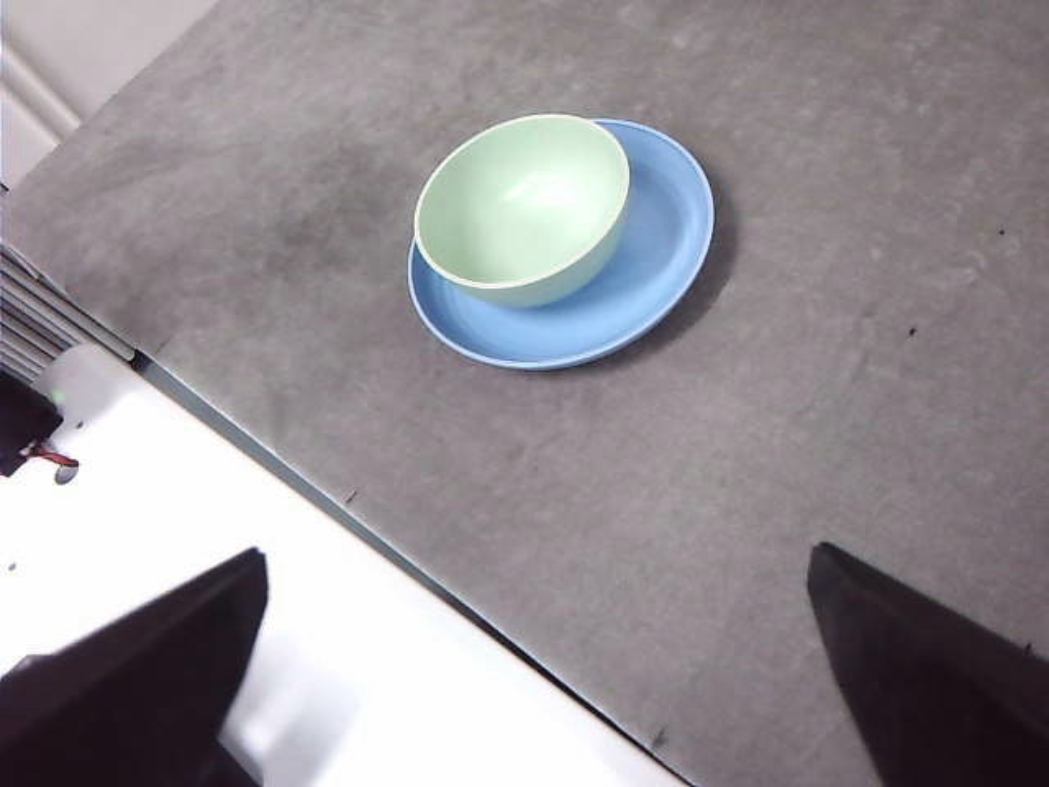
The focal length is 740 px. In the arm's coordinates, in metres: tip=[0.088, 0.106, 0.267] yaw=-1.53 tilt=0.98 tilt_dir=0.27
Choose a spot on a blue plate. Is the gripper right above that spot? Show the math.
Blue plate: pixel (658, 246)
Where the gripper would land: (715, 760)
Error right in the picture ≈ 0.002 m
Error up in the picture ≈ 0.286 m
Picture right, in the arm's axes = (cos(yaw), sin(yaw)) = (cos(-1.53), sin(-1.53)) = (0.041, -0.999)
Picture up, in the arm's axes = (-sin(yaw), cos(yaw)) = (0.999, 0.041)
Move = error right × picture right + error up × picture up = 0.002 × (0.041, -0.999) + 0.286 × (0.999, 0.041) = (0.286, 0.010) m
Goal = tip + move = (0.088, 0.106) + (0.286, 0.010) = (0.374, 0.116) m
Distance to move = √(0.286² + 0.010²) = 0.286 m
Lined up (within 0.02 m)? 0.286 ≥ 0.02, so no
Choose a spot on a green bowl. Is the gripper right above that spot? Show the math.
Green bowl: pixel (522, 207)
Where the gripper would land: (715, 760)
Error right in the picture ≈ -0.084 m
Error up in the picture ≈ 0.334 m
Picture right, in the arm's axes = (cos(yaw), sin(yaw)) = (cos(-1.53), sin(-1.53)) = (0.041, -0.999)
Picture up, in the arm's axes = (-sin(yaw), cos(yaw)) = (0.999, 0.041)
Move = error right × picture right + error up × picture up = -0.084 × (0.041, -0.999) + 0.334 × (0.999, 0.041) = (0.330, 0.098) m
Goal = tip + move = (0.088, 0.106) + (0.330, 0.098) = (0.418, 0.204) m
Distance to move = √(0.330² + 0.098²) = 0.344 m
Lined up (within 0.02 m)? 0.344 ≥ 0.02, so no
